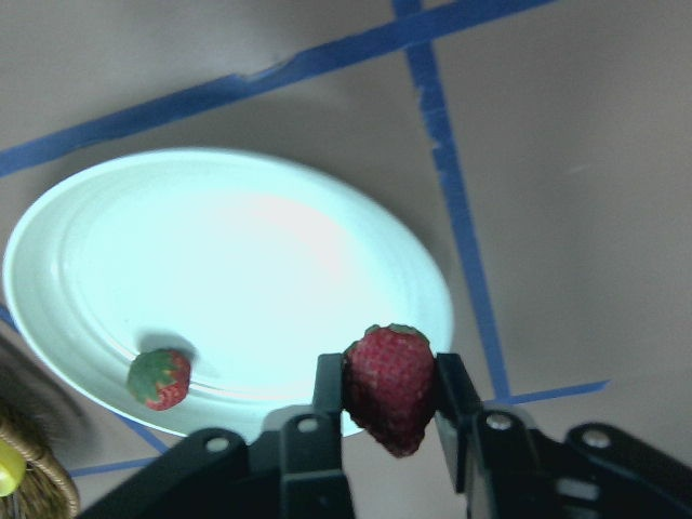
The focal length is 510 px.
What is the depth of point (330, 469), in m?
0.09
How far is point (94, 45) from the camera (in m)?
0.17
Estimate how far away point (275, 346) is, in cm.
26.6
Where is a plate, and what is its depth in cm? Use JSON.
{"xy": [243, 260], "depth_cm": 22.5}
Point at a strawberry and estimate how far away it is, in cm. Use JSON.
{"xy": [387, 364], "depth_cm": 13.7}
